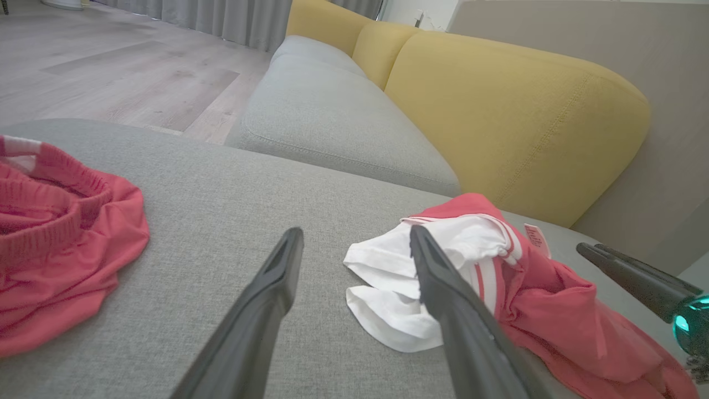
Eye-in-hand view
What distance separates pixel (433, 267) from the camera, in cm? 8.3cm.
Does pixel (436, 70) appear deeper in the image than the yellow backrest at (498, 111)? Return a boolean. True
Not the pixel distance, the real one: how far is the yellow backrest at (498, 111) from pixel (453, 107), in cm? 20.3cm.
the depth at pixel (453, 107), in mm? 857mm.
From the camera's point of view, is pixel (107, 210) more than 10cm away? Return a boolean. True
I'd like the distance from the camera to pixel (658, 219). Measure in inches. 23.1in.
